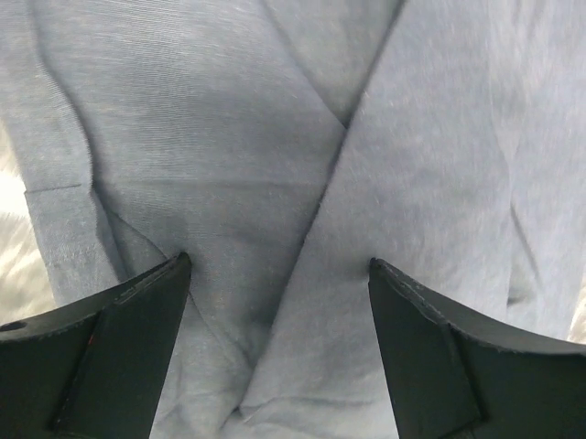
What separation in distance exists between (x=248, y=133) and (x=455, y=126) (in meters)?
0.090

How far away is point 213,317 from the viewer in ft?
0.522

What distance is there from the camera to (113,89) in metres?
0.125

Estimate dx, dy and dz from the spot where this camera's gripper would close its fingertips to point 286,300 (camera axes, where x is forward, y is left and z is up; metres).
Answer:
(0.014, -0.003, -0.018)

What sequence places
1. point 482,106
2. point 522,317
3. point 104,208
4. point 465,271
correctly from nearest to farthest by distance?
point 104,208 → point 482,106 → point 465,271 → point 522,317

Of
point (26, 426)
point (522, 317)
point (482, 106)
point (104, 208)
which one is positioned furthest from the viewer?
point (522, 317)

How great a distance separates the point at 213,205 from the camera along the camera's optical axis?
14.4 cm

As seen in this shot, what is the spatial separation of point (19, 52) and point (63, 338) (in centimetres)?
10.1

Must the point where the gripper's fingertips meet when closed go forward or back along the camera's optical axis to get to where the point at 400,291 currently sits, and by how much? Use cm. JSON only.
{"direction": "back", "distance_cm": 4.3}

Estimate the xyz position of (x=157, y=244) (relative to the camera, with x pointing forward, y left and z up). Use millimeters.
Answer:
(144, 54, -9)

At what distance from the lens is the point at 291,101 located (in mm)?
140

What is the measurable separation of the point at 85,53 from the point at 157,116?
0.098 ft

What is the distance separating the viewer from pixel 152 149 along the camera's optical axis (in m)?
0.133

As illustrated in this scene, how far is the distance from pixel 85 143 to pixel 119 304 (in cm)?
6.7

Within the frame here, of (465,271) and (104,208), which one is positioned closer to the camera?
(104,208)

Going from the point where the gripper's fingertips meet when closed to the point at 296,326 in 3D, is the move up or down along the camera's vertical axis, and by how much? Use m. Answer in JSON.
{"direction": "down", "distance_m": 0.031}

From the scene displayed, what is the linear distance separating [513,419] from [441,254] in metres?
0.120

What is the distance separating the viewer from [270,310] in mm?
164

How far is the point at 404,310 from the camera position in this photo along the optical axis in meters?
0.102

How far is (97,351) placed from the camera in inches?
3.19

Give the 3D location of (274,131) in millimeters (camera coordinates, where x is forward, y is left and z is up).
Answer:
(141, 7, 36)

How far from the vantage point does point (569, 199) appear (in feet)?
0.635

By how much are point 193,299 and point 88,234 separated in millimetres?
49

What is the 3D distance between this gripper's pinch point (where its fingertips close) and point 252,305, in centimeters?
2.6

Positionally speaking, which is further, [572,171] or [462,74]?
[572,171]

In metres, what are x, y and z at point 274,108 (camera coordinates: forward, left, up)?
(0.139, 0.007, 0.044)

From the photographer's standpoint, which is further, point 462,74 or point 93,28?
point 462,74
